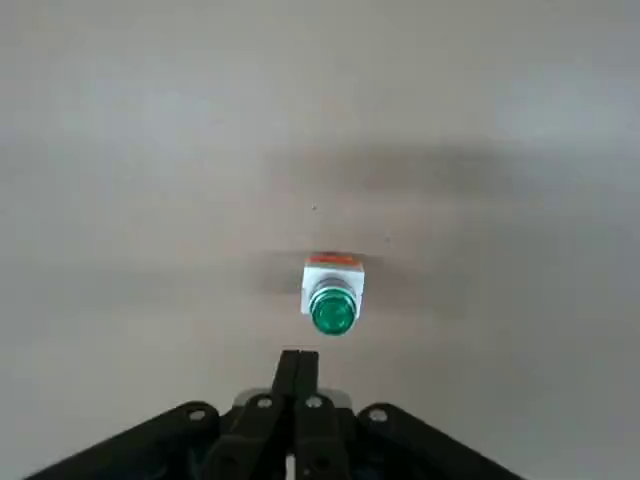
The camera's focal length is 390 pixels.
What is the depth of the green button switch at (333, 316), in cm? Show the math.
Real size ≈ 2.6 cm
Edge pixels: (333, 287), (333, 334)
Size in the image = 334 - 287 = 47 px
Distance = focal length * real size / size in the image = 390 * 2.6 / 47 = 21.6 cm
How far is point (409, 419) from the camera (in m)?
0.101
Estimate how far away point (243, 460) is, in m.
0.079
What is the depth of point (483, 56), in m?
0.244
